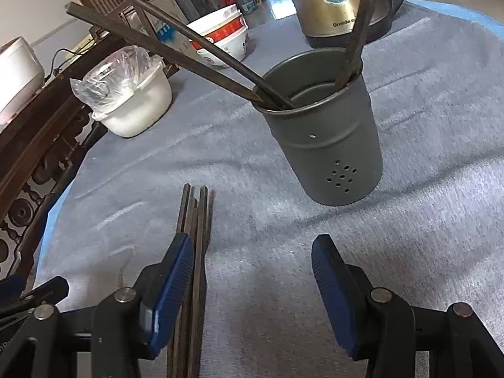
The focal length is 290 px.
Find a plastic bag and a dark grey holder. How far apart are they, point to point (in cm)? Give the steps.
Plastic bag: at (116, 78), depth ~ 47.2 cm
Dark grey holder: at (329, 144), depth ~ 18.0 cm
Gap in the image plane ~ 32.8 cm
Depth gap = 47.2 - 18.0 = 29.2 cm
Total distance = sqrt(gap in the image plane**2 + depth gap**2) = sqrt(32.8**2 + 29.2**2) = 43.9 cm
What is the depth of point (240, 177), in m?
0.304
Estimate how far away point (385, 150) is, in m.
0.238
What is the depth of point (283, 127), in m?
0.181
